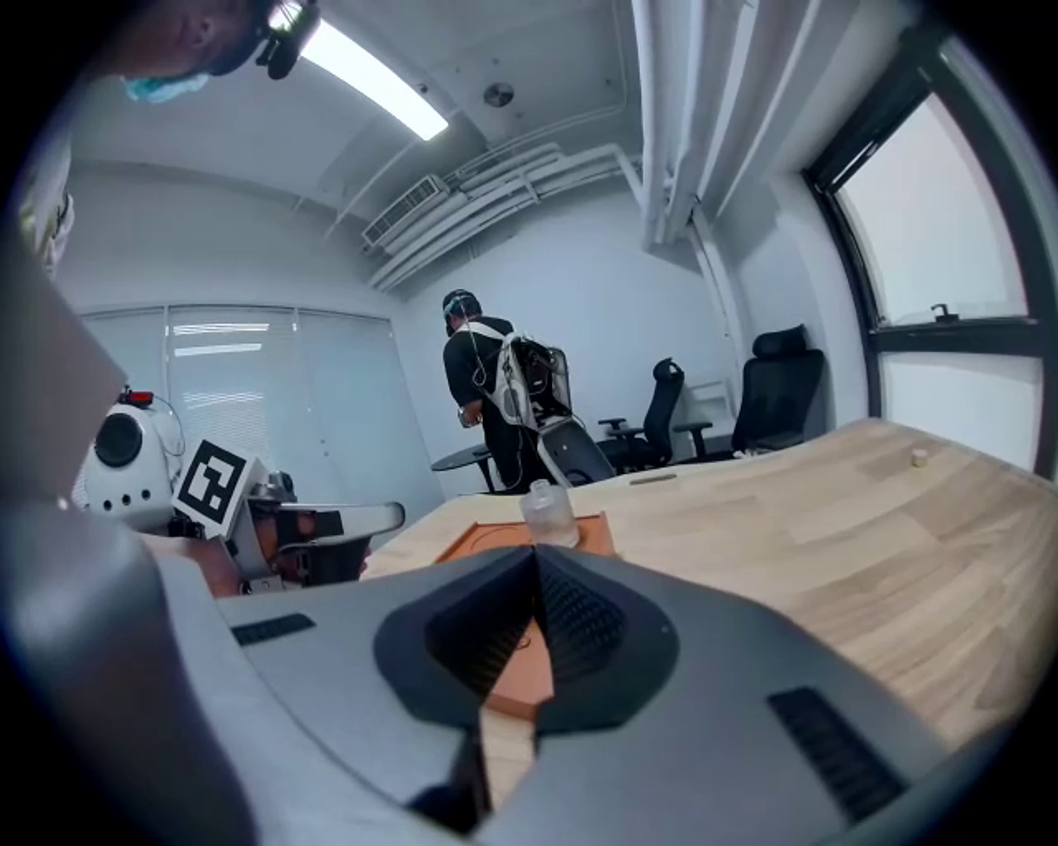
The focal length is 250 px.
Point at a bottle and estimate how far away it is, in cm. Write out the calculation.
Location: (546, 506)
Edges: (526, 522), (571, 508)
Size in the image = sqrt((571 - 526)^2 + (522 - 508)^2) = 47 px
Physical size: about 6.1 cm
Depth = focal length * physical size / size in the image = 250 * 6.1 / 47 = 32.4 cm
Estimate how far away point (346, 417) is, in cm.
193.5
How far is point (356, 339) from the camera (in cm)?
212.3
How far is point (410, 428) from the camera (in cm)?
256.0
